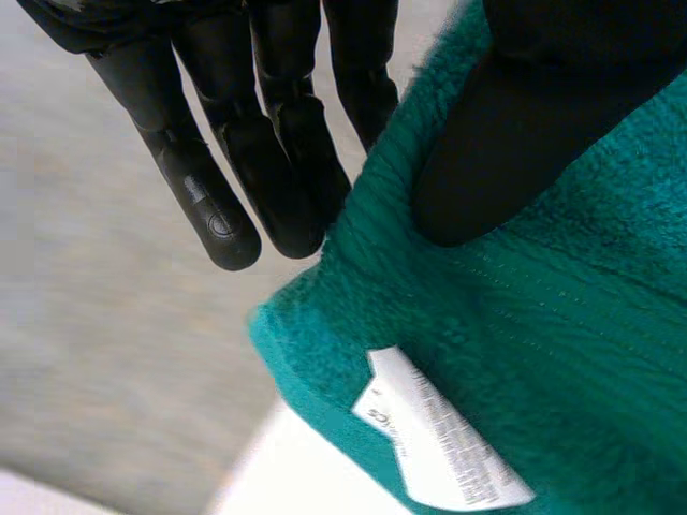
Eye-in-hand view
What is the depth value of the spot at pixel (204, 482)? A rough figure will do.
0.58 m or so.
What is the depth value of the spot at pixel (34, 28)? A rough figure will do.
0.46 m or so.
What is the depth value of the spot at pixel (116, 470)? A rough figure will do.
0.54 m or so.
What is the depth value of the spot at pixel (82, 344)? A rough figure will do.
0.51 m or so.
What is the depth value of the spot at pixel (272, 493)? A rough figure will do.
0.46 m or so.
What is the depth value of the spot at pixel (252, 479)? A rough figure will do.
0.52 m or so.
